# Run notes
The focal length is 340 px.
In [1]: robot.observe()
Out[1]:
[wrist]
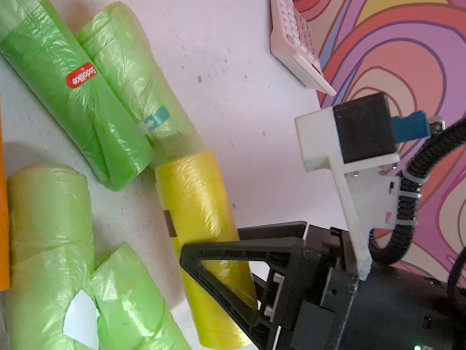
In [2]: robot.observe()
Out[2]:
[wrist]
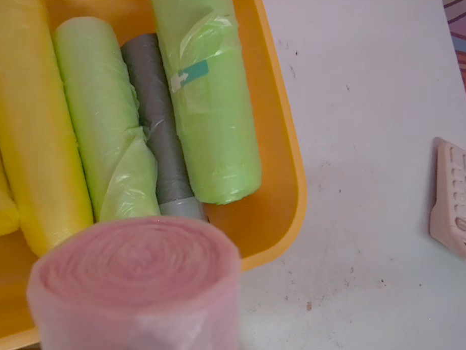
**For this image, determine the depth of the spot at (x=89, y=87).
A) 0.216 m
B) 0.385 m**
A

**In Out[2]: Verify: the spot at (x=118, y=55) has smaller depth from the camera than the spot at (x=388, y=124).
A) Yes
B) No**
A

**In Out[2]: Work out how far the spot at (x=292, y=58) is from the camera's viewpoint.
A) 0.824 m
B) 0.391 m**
B

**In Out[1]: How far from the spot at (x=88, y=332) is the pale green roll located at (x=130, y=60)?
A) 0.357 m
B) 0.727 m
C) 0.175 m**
C

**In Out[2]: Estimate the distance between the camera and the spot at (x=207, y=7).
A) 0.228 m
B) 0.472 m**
A

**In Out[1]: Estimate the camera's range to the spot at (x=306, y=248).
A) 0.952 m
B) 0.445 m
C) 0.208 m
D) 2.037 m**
C

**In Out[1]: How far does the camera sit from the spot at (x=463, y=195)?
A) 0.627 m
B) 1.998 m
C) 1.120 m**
A

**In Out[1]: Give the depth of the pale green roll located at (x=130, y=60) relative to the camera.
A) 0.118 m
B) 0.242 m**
B

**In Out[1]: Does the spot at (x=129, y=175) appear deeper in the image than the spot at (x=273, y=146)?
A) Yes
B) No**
B

